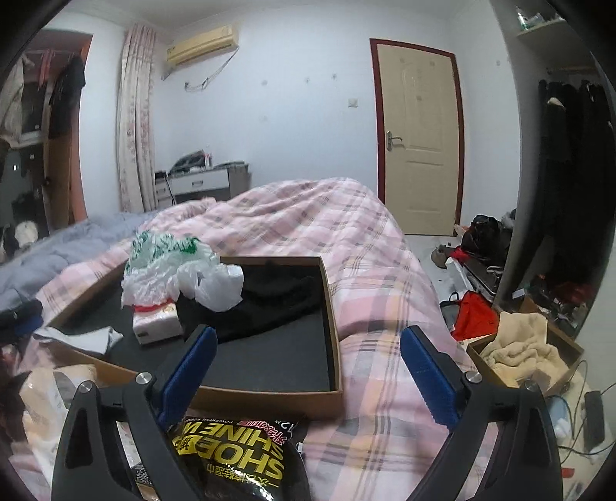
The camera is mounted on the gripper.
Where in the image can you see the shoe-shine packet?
(234, 459)
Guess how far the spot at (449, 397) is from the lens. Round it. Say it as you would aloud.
six centimetres
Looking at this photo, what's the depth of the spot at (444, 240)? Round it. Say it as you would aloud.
two hundred four centimetres
